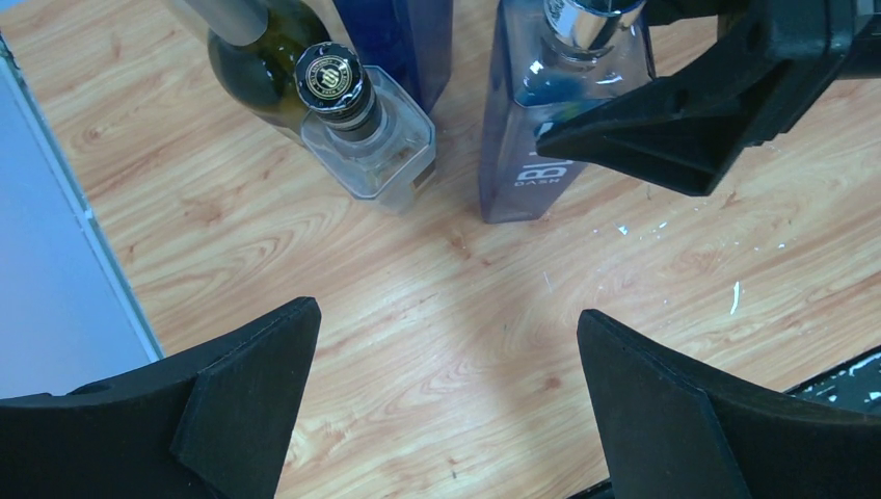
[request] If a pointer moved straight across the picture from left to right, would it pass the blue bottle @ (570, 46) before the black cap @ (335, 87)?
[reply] No
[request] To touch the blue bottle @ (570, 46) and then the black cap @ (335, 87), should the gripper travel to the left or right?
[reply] Left
